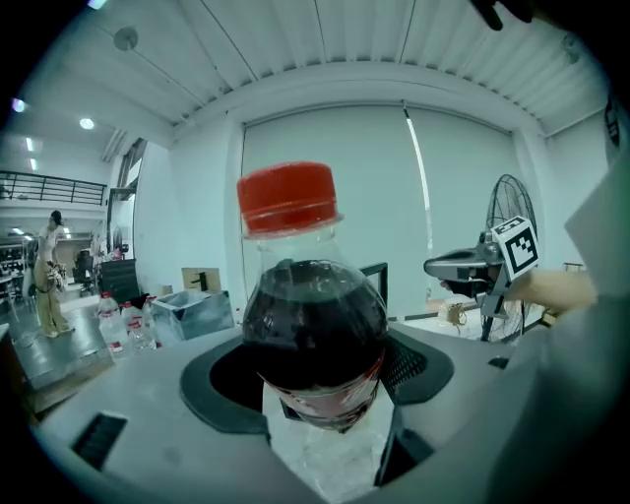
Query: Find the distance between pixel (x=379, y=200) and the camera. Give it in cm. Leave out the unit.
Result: 111.1
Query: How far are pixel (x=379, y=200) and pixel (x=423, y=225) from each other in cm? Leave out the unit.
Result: 43.0
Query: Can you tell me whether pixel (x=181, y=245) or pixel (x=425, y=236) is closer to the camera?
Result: pixel (x=425, y=236)
